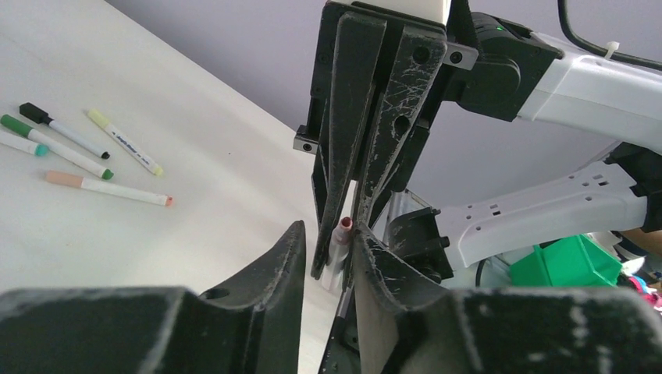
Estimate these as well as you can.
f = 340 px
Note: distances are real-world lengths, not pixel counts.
distance the point at x=55, y=287 to the point at x=122, y=295	35.0 cm
distance the point at x=368, y=19 to the point at x=212, y=252	33.0 cm
distance the point at x=72, y=151 to the point at x=617, y=93	52.6 cm
the point at x=55, y=287 z-depth	29.3 cm
